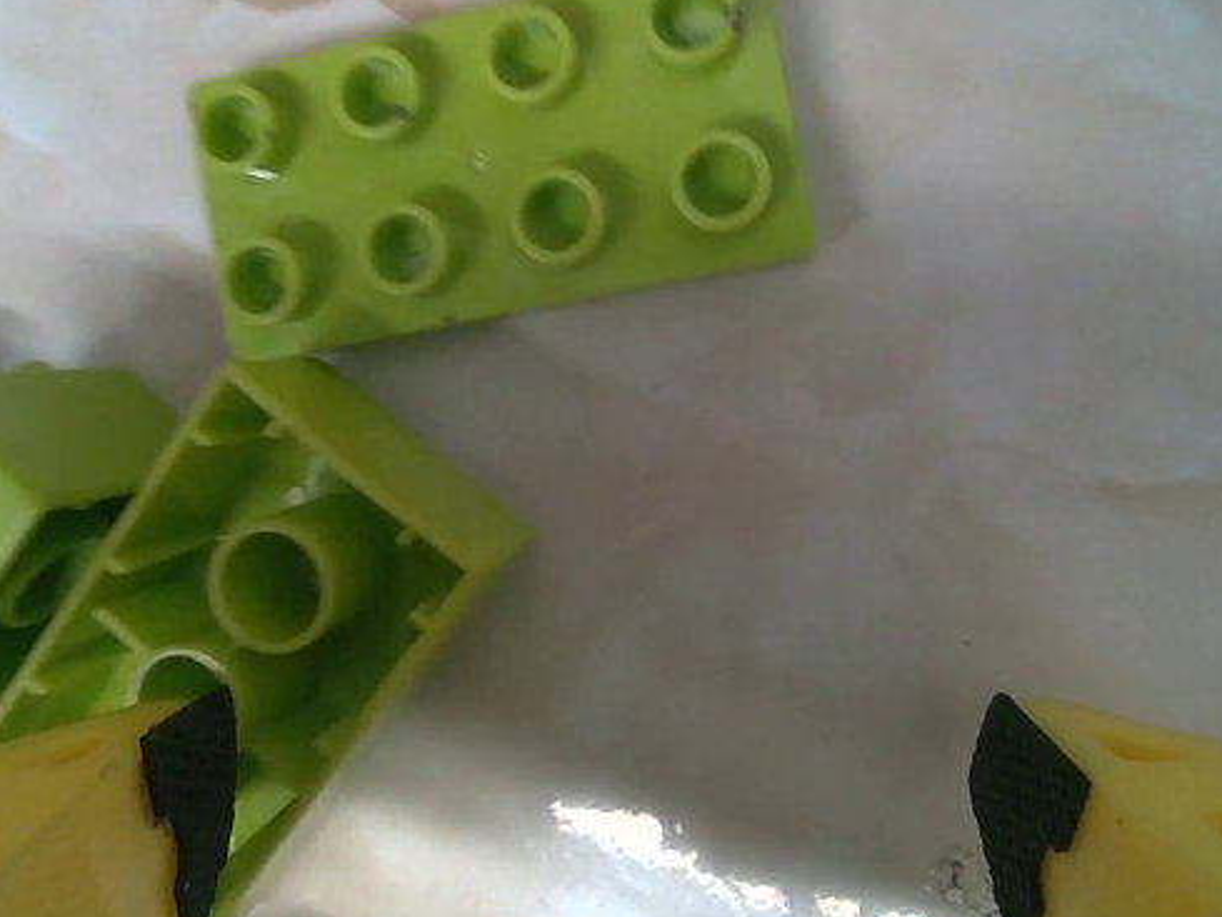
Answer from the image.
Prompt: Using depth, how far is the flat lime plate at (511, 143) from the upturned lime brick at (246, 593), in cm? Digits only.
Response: 5.2

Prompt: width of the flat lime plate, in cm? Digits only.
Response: 3.1

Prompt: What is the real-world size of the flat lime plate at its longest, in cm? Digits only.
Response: 6.2

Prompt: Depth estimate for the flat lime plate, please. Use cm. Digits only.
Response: 9.9

